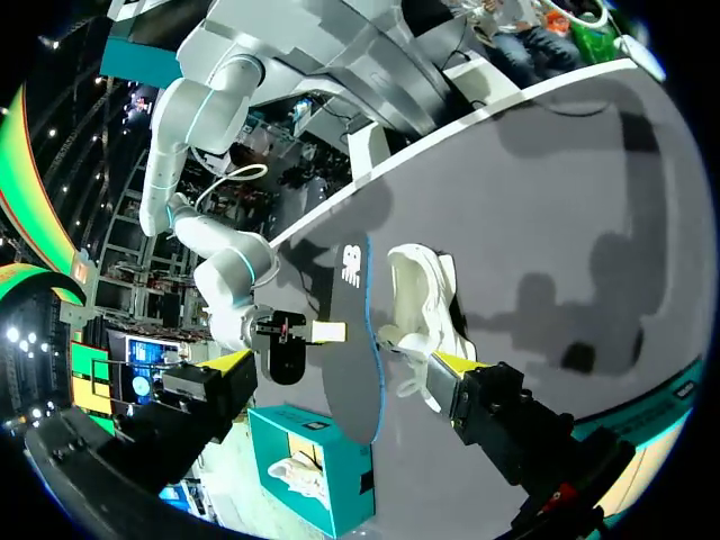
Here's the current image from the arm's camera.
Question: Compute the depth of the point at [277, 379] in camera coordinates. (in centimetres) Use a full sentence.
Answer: The range from the camera to the point at [277, 379] is 30.8 cm.

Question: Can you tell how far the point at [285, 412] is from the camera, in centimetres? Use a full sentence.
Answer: The range from the camera to the point at [285, 412] is 58.7 cm.

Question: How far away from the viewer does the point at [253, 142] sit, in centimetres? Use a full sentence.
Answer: Looking through the camera, the point at [253, 142] is about 343.6 cm away.

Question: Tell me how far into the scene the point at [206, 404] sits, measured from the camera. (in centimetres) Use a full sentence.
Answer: Relative to the camera, the point at [206, 404] sits at a depth of 6.1 cm.

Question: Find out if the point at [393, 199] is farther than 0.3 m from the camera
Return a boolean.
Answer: True

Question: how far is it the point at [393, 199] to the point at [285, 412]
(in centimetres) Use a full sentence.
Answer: The direct distance between the point at [393, 199] and the point at [285, 412] works out to 65.6 cm.

